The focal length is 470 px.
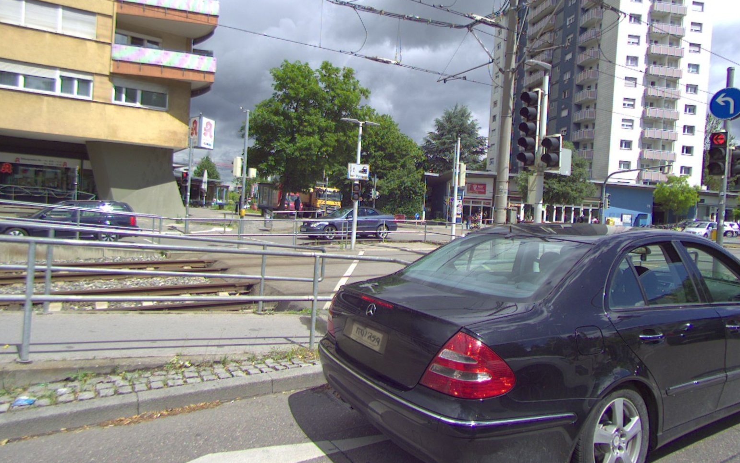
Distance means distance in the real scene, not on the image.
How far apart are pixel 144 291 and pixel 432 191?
60.8 m

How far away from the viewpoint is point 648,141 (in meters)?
67.0

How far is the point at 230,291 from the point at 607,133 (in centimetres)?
6787

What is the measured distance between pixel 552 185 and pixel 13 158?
45364 mm

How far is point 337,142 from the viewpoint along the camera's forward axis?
3220 centimetres

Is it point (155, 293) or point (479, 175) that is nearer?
point (155, 293)

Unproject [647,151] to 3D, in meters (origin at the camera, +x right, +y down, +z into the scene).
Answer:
(38.08, -10.58, 65.66)

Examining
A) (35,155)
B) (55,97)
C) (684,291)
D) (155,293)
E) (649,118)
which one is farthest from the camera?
(649,118)

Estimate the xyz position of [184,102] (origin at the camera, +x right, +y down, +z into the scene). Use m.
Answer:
(-9.64, -6.43, 24.02)

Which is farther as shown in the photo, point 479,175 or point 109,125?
point 479,175

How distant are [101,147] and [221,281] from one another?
19.0 meters

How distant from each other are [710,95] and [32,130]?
2626cm

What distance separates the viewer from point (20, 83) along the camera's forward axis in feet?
68.4

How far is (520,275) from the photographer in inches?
168

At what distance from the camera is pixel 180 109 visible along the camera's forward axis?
78.7ft

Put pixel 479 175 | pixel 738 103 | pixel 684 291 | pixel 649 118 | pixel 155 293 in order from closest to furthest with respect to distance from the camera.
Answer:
pixel 684 291
pixel 155 293
pixel 738 103
pixel 479 175
pixel 649 118

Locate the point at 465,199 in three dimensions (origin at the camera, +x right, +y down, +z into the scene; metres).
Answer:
(12.22, -3.94, 60.71)

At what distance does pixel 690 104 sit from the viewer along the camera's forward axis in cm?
6739

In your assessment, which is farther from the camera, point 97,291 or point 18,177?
point 18,177

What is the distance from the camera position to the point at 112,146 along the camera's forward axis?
23.7 meters

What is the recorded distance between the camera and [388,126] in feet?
213

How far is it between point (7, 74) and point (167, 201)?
8717 millimetres

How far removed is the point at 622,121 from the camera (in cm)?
6578
